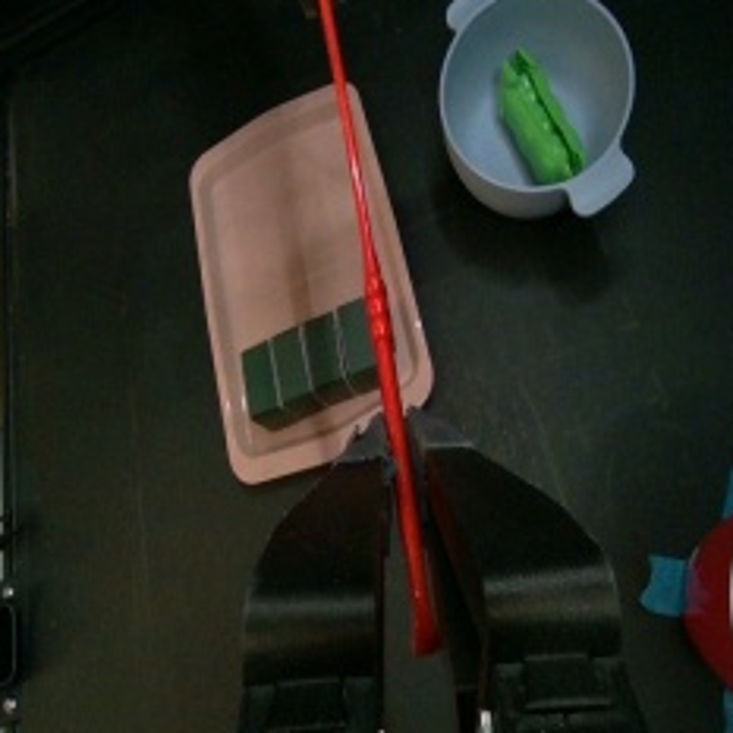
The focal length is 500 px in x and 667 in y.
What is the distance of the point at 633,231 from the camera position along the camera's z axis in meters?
0.35

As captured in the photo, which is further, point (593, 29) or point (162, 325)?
point (162, 325)

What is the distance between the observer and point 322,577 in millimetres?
74

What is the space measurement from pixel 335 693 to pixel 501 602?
1.01 inches

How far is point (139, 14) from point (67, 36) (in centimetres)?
8.6

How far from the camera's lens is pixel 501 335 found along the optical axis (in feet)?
1.14

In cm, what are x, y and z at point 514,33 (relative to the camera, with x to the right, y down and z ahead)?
(10.9, -18.4, 36.1)

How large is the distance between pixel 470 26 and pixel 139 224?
30.6 cm

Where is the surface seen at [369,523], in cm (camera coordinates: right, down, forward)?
(0.1, 2.1, 8.7)

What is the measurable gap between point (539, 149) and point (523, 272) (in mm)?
64

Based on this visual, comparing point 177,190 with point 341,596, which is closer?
point 341,596

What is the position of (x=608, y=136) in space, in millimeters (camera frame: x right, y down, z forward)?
(161, -114, 324)

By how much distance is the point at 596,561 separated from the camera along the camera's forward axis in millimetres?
72

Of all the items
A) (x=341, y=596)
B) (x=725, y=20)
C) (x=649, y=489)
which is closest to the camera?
(x=341, y=596)

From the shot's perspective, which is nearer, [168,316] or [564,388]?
[564,388]

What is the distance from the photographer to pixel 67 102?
1.686 ft

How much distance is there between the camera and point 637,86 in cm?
37.6

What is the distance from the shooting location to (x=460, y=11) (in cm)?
36.2

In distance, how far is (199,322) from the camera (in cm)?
40.7

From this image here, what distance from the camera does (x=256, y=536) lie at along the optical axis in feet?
1.15

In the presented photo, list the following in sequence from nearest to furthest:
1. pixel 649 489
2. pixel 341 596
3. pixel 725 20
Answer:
pixel 341 596, pixel 649 489, pixel 725 20

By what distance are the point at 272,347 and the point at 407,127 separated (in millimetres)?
186

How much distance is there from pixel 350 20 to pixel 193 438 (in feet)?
1.03
